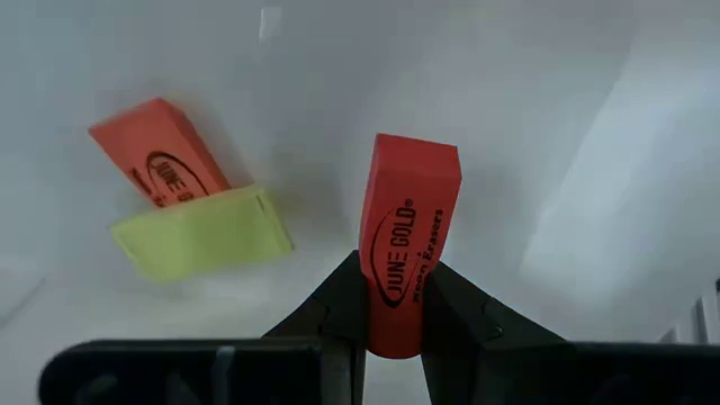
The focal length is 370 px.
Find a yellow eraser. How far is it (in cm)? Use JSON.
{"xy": [203, 234], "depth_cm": 10.1}
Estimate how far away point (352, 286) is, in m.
0.079
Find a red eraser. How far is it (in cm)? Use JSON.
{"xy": [406, 243], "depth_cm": 8.0}
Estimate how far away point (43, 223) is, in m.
0.109
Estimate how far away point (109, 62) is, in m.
0.088
